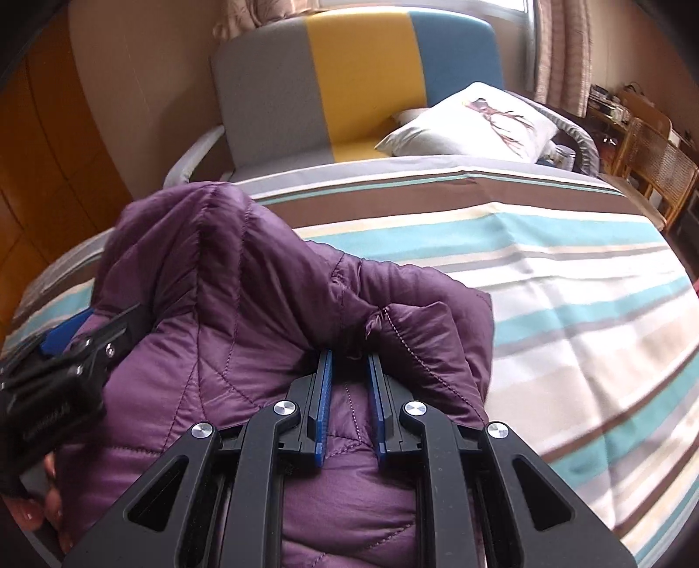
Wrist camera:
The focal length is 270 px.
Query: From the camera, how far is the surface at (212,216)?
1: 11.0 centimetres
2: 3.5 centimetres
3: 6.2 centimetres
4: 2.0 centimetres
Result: 1: 11.0 centimetres
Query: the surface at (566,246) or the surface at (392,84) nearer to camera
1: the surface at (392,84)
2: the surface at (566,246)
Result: 2: the surface at (566,246)
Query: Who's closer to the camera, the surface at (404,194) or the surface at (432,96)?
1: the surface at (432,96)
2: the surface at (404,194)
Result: 2: the surface at (404,194)
